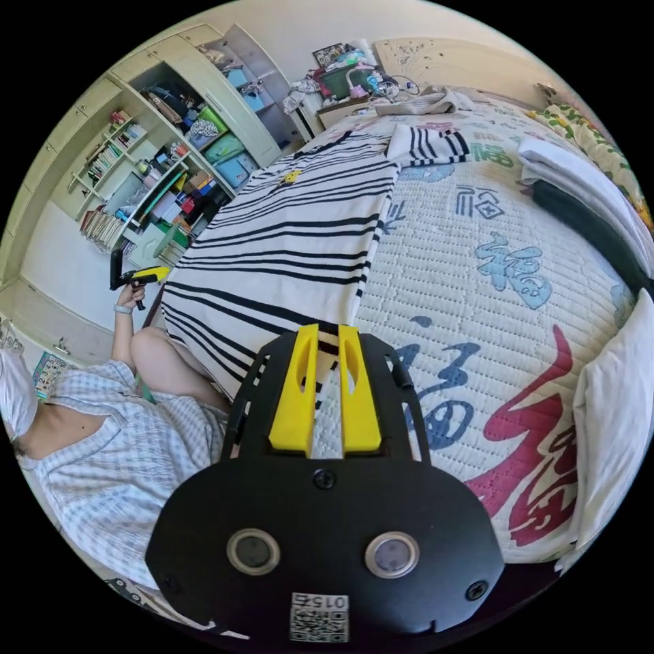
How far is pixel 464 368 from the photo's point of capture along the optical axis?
0.122 meters

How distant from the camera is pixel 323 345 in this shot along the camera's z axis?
171 mm

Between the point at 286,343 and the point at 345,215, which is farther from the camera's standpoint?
the point at 345,215

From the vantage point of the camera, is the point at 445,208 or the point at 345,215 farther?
the point at 345,215

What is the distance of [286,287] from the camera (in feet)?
0.716

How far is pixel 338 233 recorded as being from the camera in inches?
8.84

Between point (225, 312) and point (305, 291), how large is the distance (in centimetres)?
12.1

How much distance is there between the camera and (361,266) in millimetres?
192

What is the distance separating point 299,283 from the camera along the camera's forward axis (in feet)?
0.702

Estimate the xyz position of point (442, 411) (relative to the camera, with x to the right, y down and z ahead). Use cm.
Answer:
(8.6, 5.9, 11.9)

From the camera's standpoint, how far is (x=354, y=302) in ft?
0.597

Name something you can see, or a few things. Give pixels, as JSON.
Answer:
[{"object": "bed", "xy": [504, 286]}]

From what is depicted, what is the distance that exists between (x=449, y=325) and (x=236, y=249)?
1.178ft

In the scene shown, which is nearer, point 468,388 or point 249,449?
point 249,449

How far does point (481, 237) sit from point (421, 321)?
0.120 m

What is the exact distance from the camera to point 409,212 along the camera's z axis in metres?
0.196

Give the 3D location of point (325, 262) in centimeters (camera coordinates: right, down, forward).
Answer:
(0.0, -7.9, 21.4)

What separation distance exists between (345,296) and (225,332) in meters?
0.157
